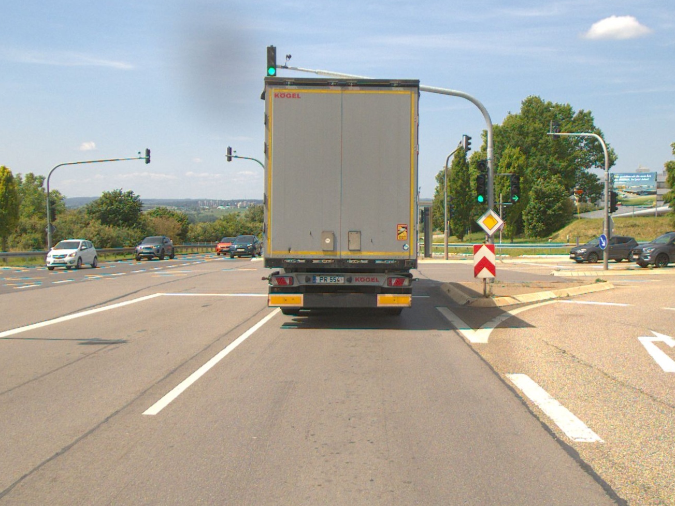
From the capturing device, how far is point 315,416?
7253 mm

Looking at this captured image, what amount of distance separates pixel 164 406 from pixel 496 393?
3.13 metres

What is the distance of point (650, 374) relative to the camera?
9573mm

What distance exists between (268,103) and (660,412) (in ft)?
26.2

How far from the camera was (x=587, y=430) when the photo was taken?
660 cm

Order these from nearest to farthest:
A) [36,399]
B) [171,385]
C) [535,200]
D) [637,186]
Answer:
[36,399] < [171,385] < [535,200] < [637,186]

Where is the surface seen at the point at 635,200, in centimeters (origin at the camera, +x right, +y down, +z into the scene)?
(2846, -473, 7853)

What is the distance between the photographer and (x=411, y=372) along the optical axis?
9.46 metres

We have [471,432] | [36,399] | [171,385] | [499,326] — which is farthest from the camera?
[499,326]

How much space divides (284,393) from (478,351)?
3.76m

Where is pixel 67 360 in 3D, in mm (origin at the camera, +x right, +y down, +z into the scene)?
(-3227, 1224, 10201)

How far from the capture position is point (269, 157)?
13.3 m

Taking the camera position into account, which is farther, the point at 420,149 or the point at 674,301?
the point at 674,301

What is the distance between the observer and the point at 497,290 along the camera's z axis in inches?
832

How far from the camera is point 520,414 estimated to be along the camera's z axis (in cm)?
717

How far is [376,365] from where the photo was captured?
10.0 metres

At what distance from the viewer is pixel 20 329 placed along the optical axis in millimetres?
13501

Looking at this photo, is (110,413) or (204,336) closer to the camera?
(110,413)

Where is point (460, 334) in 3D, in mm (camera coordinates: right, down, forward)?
(1971, 1243, 13345)

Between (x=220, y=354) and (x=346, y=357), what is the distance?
1633 mm

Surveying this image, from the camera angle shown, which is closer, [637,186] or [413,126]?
[413,126]

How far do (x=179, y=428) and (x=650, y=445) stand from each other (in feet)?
12.0

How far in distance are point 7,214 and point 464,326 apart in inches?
1825
